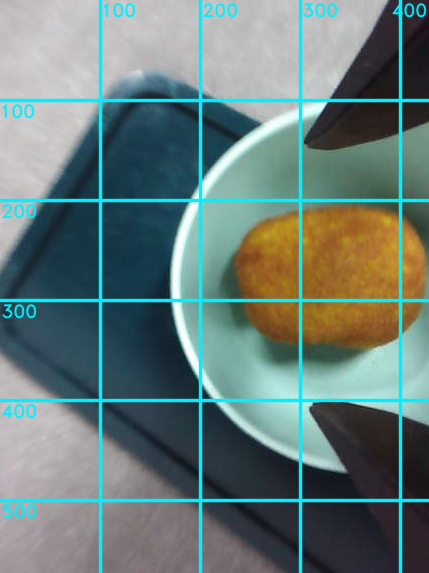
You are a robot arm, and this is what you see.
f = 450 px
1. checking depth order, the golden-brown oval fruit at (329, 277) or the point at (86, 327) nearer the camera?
the golden-brown oval fruit at (329, 277)
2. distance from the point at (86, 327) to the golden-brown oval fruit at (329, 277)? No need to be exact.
approximately 13 cm
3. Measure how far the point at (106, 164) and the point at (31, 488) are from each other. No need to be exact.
approximately 17 cm
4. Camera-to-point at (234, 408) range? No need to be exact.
approximately 15 cm
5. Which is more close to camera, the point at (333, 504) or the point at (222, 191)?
the point at (222, 191)
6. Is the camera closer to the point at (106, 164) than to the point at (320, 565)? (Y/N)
N
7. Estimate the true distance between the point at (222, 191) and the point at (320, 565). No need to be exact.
approximately 16 cm
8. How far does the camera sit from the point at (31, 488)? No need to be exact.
approximately 23 cm
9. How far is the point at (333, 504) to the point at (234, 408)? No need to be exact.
approximately 8 cm
